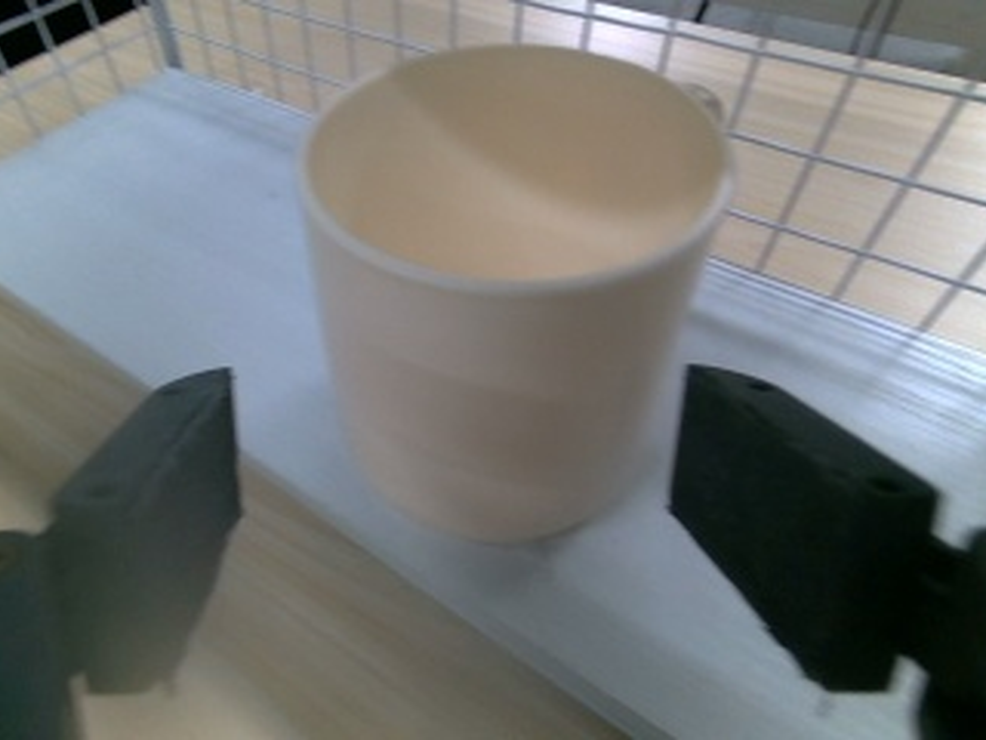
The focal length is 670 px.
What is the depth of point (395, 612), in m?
0.178
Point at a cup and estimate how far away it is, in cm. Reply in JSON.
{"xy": [519, 168], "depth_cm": 17.0}
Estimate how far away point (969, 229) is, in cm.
26.1
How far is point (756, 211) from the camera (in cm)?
27.6
